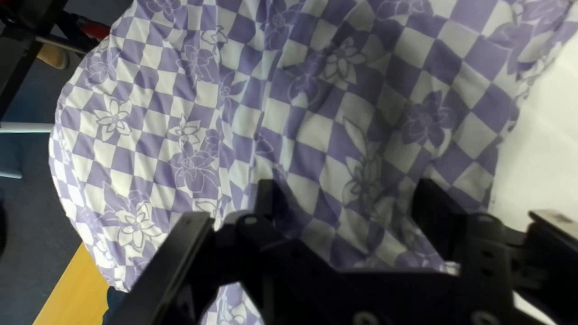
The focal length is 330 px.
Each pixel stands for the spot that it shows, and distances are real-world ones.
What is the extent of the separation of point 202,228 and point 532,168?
160 millimetres

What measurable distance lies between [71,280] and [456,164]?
54.3cm

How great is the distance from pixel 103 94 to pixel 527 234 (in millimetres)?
261

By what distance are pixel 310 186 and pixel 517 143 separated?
4.23 inches

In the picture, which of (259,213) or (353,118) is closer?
(259,213)

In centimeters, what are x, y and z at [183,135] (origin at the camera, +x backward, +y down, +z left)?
(-22.6, -1.9, 7.2)

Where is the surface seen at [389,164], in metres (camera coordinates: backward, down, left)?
(-0.151, 0.001, -0.046)

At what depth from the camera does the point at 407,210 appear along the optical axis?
6.00 inches

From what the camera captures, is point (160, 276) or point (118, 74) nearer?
point (160, 276)

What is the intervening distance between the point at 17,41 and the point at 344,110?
0.35 meters

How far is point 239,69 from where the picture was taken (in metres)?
0.19

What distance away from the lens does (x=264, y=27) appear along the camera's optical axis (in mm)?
185

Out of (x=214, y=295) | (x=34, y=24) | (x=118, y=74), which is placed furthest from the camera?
(x=34, y=24)

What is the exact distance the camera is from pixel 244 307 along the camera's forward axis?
0.560ft

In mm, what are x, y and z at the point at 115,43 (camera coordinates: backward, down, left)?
(-234, -85, 123)

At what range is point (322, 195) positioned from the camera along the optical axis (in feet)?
0.48

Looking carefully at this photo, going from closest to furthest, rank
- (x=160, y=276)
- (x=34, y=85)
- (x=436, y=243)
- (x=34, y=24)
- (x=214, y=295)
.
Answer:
(x=160, y=276)
(x=214, y=295)
(x=436, y=243)
(x=34, y=24)
(x=34, y=85)

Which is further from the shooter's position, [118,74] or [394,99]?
[118,74]

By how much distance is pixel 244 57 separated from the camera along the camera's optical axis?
19.1cm

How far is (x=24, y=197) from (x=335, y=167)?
201.2 centimetres

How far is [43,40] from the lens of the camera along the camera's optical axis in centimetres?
33.8

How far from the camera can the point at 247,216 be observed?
0.12 m

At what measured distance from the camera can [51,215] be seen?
1586 mm
